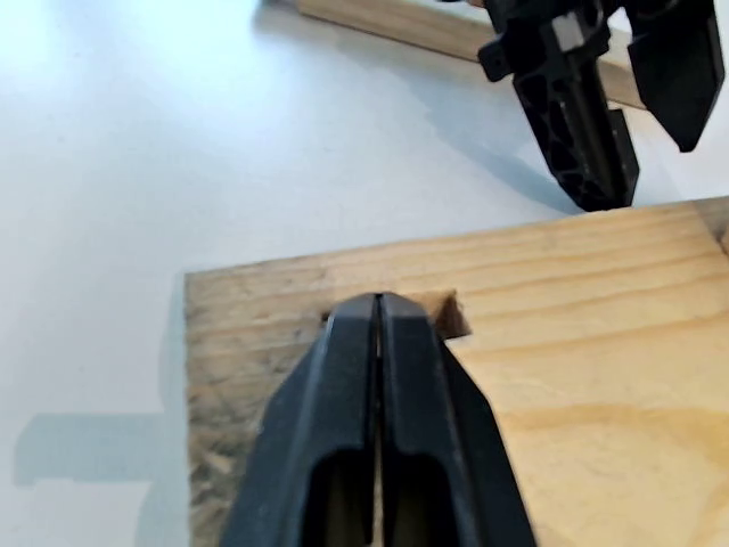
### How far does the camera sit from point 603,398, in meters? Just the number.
0.098

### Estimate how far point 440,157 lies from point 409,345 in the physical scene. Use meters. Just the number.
0.117

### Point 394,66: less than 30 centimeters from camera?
yep

